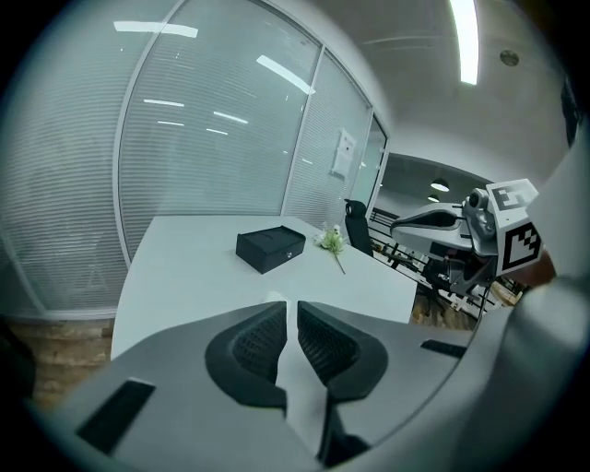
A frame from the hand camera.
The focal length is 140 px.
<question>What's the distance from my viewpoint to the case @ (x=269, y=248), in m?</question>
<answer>0.448 m.</answer>
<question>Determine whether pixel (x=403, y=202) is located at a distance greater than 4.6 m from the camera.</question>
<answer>No.</answer>
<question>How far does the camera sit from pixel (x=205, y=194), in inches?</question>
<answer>29.8 in.</answer>
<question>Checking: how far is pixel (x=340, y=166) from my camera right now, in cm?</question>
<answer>148.1 cm.</answer>
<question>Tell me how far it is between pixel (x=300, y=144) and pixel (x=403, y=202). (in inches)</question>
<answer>135.1 in.</answer>
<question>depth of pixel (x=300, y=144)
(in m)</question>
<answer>1.033 m.</answer>
